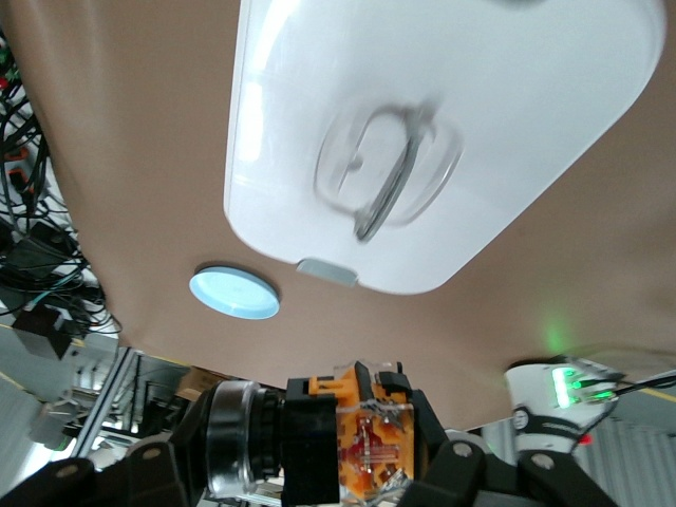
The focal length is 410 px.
> Along the viewing direction, how far away is point (138, 18), in centimetres? A rough figure will do. Spell it out.
Forty-one centimetres
> How far away does point (562, 105) sit from the point where this was shot, in centimetres? A rough figure will do. Spell it out.
Twenty-five centimetres
> whats closer to the camera point (34, 268) or point (599, 206)
Point (599, 206)
> Can you tell how far point (537, 208) is from the camera, in centimetres? A rough figure will do. Spell it out.
Fifty-two centimetres
